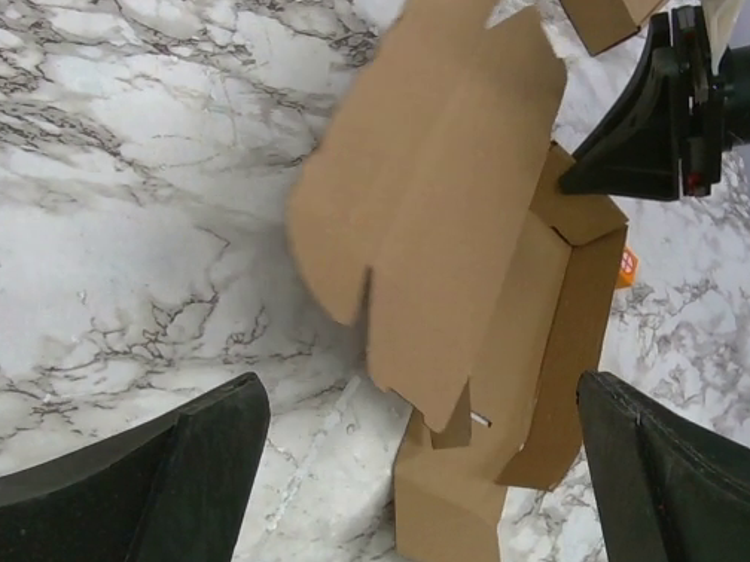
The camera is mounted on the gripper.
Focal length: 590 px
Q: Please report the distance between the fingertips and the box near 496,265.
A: About 18.4 centimeters straight-line.
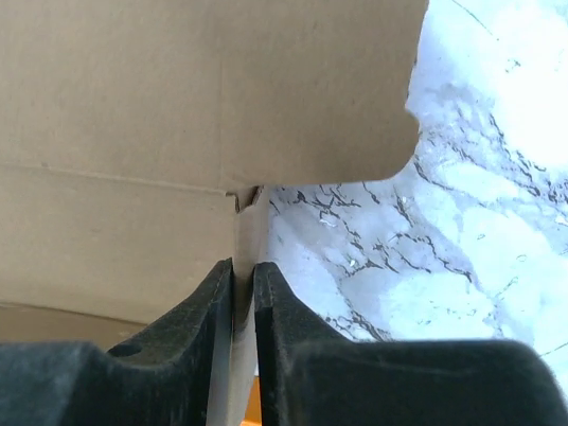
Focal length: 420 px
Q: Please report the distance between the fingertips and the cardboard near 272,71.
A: About 7.0 centimeters straight-line.
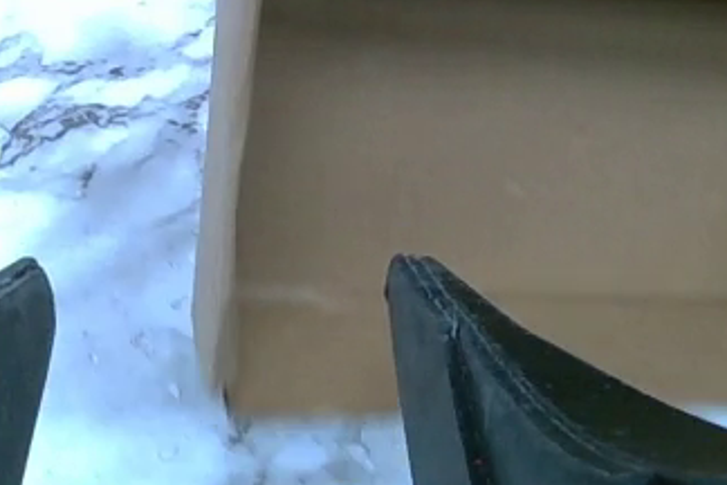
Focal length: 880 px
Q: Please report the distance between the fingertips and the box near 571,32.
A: About 11.8 centimeters straight-line.
